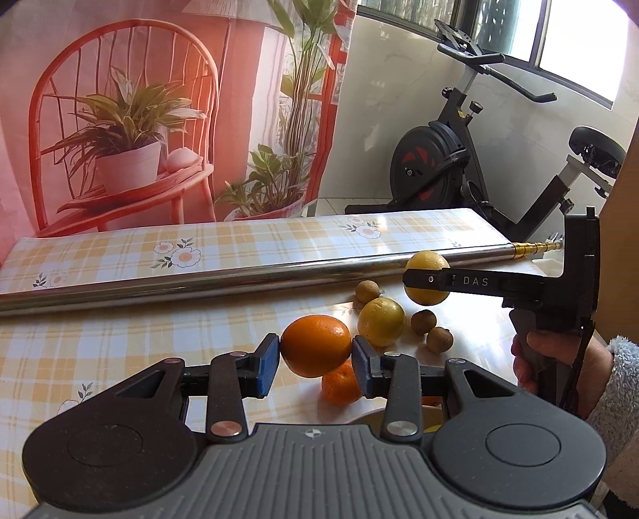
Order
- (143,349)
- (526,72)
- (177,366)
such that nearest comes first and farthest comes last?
1. (177,366)
2. (143,349)
3. (526,72)

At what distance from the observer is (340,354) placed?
141mm

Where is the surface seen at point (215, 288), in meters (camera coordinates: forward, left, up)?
(0.286, 0.098, -0.017)

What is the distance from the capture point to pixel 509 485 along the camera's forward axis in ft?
0.118

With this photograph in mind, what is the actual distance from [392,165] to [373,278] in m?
1.208

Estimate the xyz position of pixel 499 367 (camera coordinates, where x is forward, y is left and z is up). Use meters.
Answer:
(0.277, -0.212, -0.109)

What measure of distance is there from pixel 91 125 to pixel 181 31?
0.769 ft

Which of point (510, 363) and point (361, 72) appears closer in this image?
point (510, 363)

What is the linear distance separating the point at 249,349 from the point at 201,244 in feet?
0.561

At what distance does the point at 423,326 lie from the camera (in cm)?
29.6

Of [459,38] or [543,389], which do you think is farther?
[459,38]

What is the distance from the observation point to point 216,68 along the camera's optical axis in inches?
19.13

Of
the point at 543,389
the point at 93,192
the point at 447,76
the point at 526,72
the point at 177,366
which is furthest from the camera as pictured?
the point at 447,76

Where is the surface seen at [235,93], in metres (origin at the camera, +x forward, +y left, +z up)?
(0.571, 0.176, 0.402)

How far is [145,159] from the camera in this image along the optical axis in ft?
1.575

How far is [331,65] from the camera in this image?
2.462ft

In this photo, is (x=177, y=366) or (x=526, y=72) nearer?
(x=177, y=366)

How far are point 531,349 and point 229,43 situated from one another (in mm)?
702

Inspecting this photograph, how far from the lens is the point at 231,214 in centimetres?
79.0

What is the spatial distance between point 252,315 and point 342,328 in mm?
163

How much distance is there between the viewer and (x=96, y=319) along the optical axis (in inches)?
9.61

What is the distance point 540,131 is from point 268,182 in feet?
3.665

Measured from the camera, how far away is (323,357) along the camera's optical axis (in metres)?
0.138
